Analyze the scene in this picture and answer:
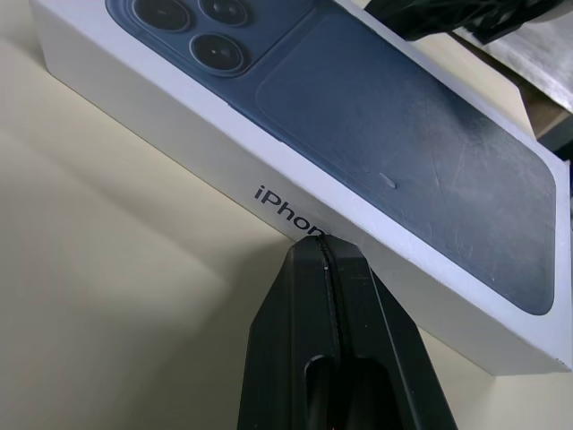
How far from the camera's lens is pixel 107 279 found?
0.080 m

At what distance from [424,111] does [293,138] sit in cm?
5.7

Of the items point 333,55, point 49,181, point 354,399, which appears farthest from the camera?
point 333,55

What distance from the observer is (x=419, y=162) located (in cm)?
10.7

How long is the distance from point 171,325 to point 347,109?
0.254 feet

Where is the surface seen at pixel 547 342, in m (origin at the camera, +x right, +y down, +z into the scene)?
(0.068, 0.033, 0.091)

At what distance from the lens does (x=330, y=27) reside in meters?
0.121

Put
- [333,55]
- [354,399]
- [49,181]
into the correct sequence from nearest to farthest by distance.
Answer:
1. [354,399]
2. [49,181]
3. [333,55]

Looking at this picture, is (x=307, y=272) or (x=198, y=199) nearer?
(x=307, y=272)

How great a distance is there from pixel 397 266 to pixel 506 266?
0.110ft

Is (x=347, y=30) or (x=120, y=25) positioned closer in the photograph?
(x=120, y=25)

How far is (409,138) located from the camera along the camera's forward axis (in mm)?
111

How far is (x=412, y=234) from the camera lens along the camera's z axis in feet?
0.300

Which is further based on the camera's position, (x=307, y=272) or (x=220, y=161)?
(x=220, y=161)

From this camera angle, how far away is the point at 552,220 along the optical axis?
119mm

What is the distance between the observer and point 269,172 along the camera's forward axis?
8.7cm

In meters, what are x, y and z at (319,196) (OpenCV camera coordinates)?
(0.008, -0.005, 0.086)

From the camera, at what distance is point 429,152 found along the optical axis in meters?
0.111

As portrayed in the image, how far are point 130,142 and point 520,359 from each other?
0.127 meters

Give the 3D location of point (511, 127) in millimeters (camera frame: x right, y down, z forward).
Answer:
(88, -35, 137)

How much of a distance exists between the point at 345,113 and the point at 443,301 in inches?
2.36

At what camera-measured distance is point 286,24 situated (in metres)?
0.112

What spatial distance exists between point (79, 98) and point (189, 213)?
0.159 ft
